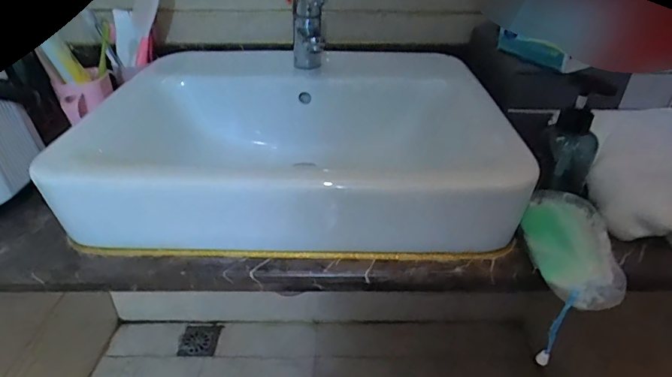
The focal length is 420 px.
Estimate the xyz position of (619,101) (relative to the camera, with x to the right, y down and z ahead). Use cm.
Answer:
(43.3, -13.3, 65.0)

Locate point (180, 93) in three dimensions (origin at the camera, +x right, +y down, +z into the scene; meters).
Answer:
(-0.238, -0.145, 0.647)

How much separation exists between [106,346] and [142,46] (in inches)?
32.36

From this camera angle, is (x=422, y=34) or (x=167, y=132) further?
(x=422, y=34)

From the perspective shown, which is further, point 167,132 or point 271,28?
point 271,28

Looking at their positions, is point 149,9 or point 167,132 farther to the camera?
point 149,9

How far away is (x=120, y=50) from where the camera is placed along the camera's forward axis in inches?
30.51

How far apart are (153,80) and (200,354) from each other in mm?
786

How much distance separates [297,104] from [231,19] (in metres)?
0.315

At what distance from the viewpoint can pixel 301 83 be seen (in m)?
0.682

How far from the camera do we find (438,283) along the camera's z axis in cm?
45.4

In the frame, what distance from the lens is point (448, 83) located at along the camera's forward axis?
0.673m

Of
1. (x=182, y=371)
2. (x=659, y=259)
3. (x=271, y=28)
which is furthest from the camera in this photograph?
(x=182, y=371)

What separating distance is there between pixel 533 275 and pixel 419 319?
0.755 meters

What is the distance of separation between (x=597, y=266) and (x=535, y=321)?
682mm

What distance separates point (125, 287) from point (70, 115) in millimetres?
337

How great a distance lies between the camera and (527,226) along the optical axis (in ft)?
1.511

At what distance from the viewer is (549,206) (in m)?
0.474

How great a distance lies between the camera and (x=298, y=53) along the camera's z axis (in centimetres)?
69.6

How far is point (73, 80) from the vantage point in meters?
0.646

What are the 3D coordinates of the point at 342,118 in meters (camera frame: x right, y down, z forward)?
(0.010, -0.111, 0.673)

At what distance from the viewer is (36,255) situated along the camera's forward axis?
0.475m

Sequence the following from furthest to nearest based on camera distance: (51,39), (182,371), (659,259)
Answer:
(182,371)
(51,39)
(659,259)
